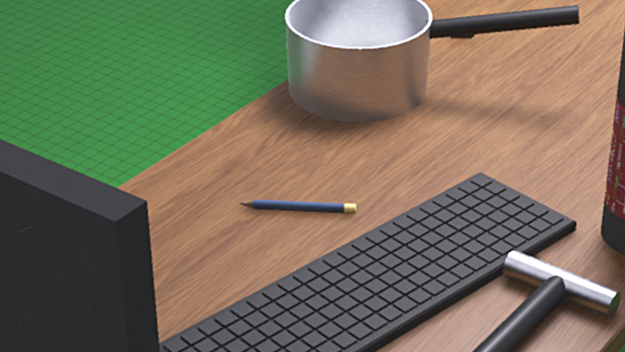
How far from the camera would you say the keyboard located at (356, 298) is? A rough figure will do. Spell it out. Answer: one hundred twenty-eight centimetres
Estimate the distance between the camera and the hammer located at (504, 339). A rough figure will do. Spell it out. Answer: one hundred twenty-two centimetres
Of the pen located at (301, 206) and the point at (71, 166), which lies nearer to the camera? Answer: the pen located at (301, 206)
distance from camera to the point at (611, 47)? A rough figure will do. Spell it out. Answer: one hundred seventy-four centimetres
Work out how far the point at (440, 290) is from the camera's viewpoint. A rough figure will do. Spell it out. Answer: one hundred twenty-nine centimetres
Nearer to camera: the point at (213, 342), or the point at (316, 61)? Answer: the point at (213, 342)
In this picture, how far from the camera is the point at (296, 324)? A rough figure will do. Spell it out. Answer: one hundred twenty-five centimetres
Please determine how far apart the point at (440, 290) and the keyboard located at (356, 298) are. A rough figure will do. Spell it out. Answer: eight centimetres
